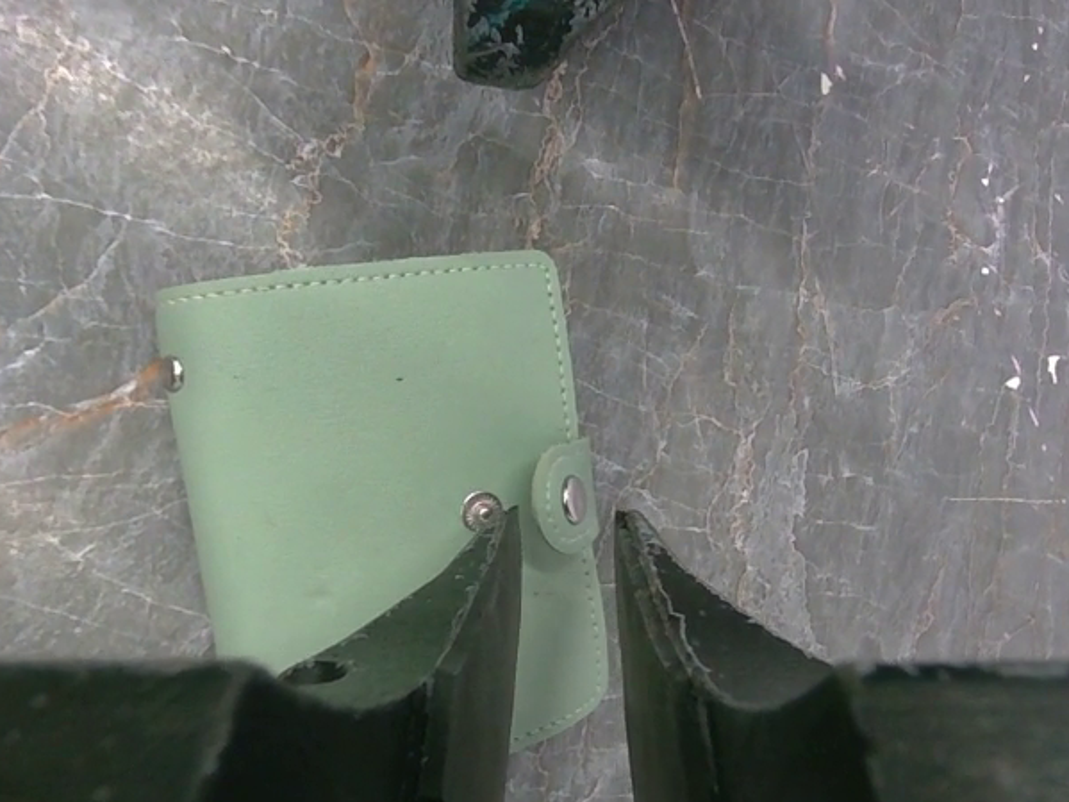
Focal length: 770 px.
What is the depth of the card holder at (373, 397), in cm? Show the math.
Physical span ≈ 7.9 cm
Edges: (197, 539), (591, 481)
Span in pixels = √((591 - 197)² + (539 - 481)²) = 398 px
Distance from the camera = focal length · physical span / span in pixels = 770 · 7.9 / 398 = 15.3 cm
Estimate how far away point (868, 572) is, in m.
0.246
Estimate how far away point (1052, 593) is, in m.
0.292
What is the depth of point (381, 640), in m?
0.082
